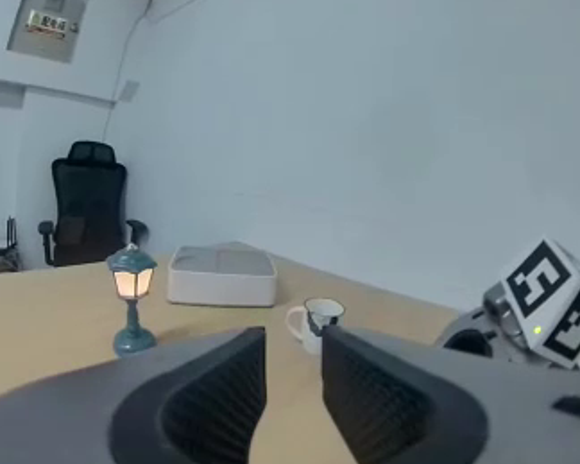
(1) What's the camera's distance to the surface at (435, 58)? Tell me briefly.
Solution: The depth of the surface at (435, 58) is 0.673 m.
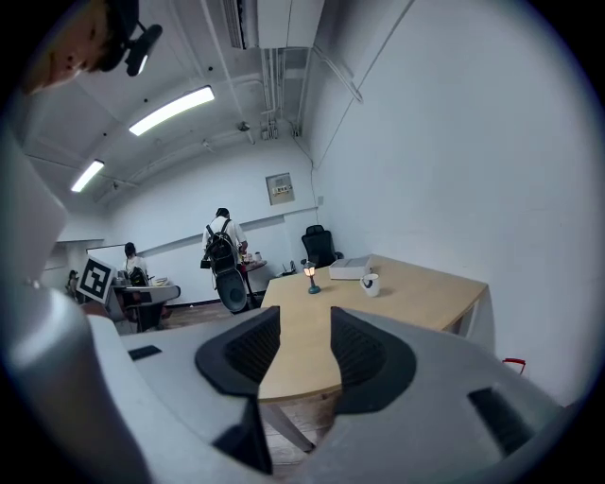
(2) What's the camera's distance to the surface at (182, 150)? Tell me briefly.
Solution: The depth of the surface at (182, 150) is 1.936 m.
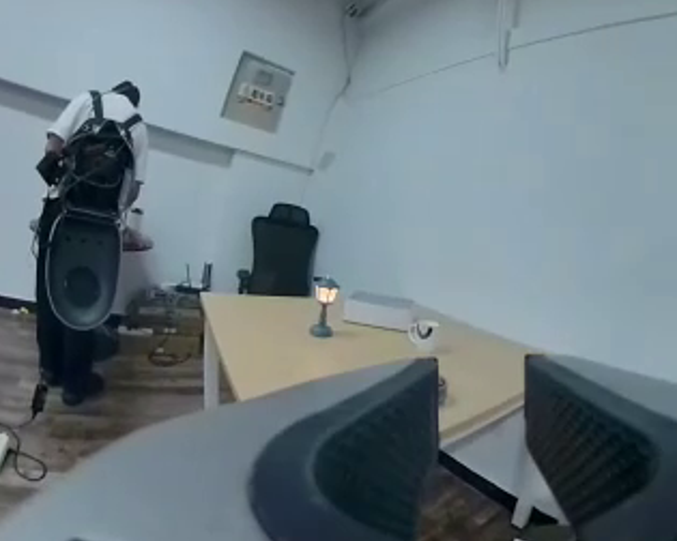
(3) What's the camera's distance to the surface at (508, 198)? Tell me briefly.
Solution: The depth of the surface at (508, 198) is 1.229 m.
